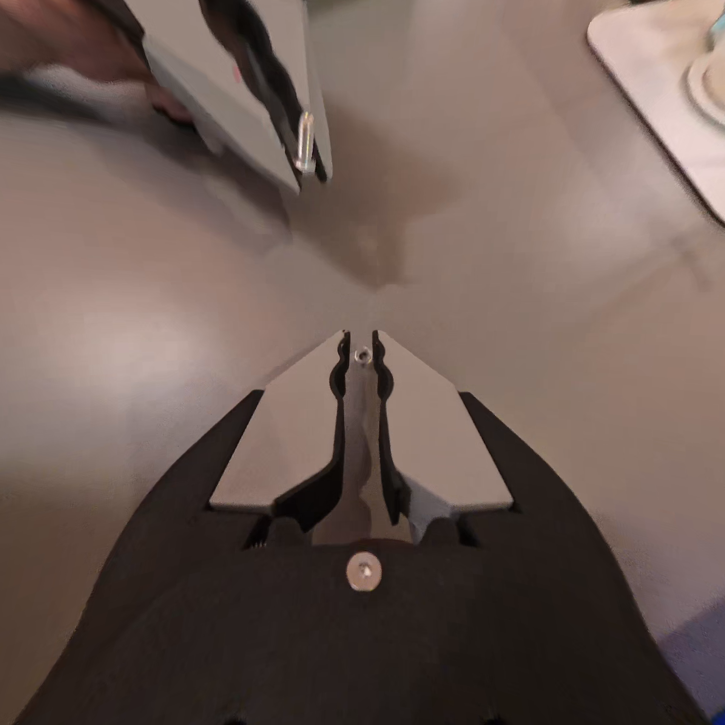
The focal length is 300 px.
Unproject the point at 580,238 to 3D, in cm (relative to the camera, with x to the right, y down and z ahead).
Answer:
(14.8, -8.4, 20.6)

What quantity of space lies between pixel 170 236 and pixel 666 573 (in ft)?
1.098

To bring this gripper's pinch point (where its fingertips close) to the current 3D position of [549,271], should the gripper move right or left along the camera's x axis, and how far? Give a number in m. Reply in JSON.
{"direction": "right", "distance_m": 0.123}

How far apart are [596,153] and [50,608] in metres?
0.422

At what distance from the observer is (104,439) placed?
15.7 centimetres

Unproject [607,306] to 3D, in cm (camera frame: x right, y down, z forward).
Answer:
(15.7, -3.6, 19.5)

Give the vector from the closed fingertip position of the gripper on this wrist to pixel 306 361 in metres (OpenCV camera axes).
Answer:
(-0.020, 0.014, -0.043)

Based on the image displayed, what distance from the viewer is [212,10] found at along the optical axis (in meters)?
0.138

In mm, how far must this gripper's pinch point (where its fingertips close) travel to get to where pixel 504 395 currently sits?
92

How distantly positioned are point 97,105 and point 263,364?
22.0 centimetres

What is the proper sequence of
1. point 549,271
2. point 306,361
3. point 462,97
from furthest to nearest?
point 462,97, point 549,271, point 306,361

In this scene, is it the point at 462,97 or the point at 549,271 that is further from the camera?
the point at 462,97

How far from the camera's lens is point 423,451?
0.248 feet

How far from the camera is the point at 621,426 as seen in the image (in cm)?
17.6

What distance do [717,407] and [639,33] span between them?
315 millimetres

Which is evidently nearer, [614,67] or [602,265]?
[602,265]

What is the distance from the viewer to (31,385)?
6.33 inches

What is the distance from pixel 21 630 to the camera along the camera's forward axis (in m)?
0.135

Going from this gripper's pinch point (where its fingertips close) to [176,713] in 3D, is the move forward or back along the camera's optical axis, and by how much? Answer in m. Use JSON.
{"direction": "back", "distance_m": 0.116}

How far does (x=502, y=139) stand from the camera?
0.223 m

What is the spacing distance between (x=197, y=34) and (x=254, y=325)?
117mm

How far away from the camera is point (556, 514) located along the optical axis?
0.204 ft

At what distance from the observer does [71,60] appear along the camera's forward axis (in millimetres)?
165

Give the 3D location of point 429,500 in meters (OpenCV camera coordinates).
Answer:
(0.015, 0.030, 0.066)

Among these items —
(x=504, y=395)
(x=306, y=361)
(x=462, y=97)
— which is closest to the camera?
(x=306, y=361)

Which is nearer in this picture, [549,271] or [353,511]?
[353,511]

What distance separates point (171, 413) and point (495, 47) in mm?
362
